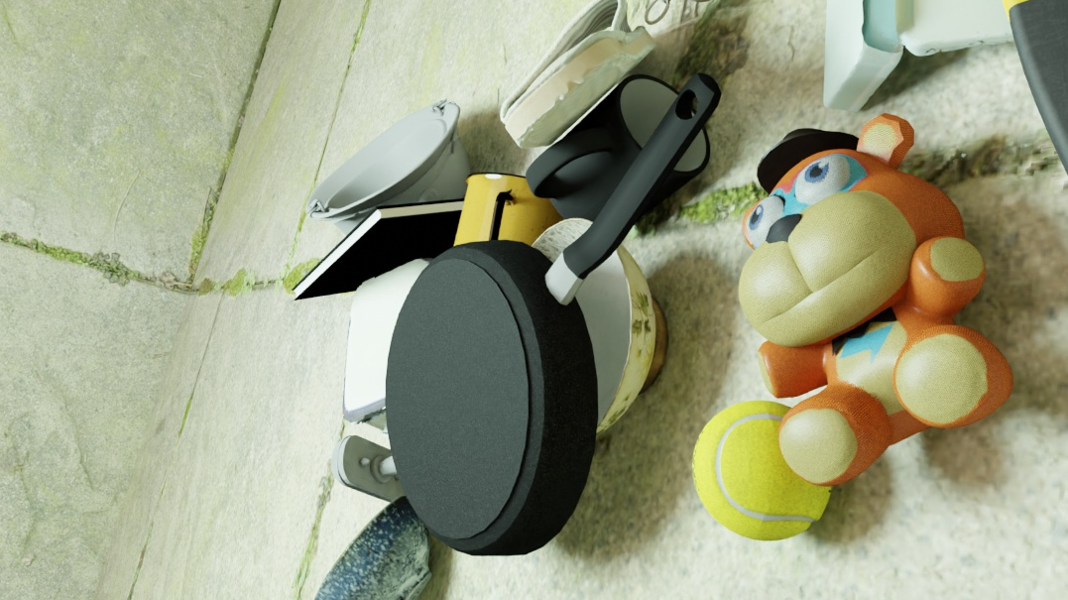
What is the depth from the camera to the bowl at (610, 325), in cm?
58.7
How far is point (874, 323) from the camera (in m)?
0.363
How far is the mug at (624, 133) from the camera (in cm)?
60.8
